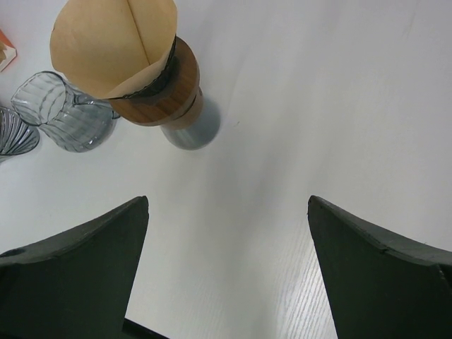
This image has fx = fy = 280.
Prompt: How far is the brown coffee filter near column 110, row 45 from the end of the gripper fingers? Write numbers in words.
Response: nineteen centimetres

